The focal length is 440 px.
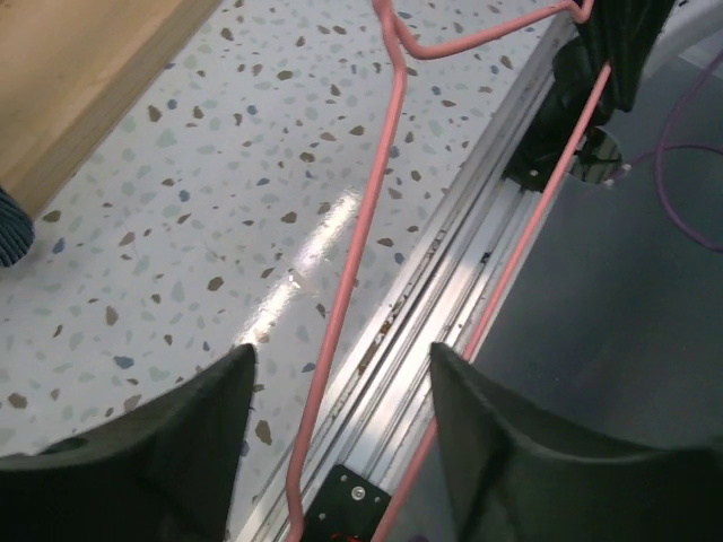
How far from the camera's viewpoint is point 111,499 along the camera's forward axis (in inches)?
2.64

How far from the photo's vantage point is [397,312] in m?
0.515

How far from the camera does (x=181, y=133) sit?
549mm

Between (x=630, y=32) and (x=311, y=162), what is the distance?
1.249ft

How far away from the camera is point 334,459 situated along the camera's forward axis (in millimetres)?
458

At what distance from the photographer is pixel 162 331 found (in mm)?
476

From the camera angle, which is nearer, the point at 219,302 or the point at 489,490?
the point at 489,490

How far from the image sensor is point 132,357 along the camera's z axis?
1.524 feet

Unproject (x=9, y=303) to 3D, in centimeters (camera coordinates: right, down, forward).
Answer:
(-38.4, 3.1, 46.6)

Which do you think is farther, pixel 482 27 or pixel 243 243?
pixel 482 27

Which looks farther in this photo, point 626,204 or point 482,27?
point 482,27

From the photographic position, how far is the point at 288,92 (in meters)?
0.586

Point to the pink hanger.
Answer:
[355, 243]

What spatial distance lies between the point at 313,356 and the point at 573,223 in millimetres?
374

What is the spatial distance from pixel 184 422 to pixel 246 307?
0.412 metres

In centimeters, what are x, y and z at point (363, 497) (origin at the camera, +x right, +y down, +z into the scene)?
(-0.6, 22.6, 44.4)

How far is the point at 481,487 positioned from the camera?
0.100 meters
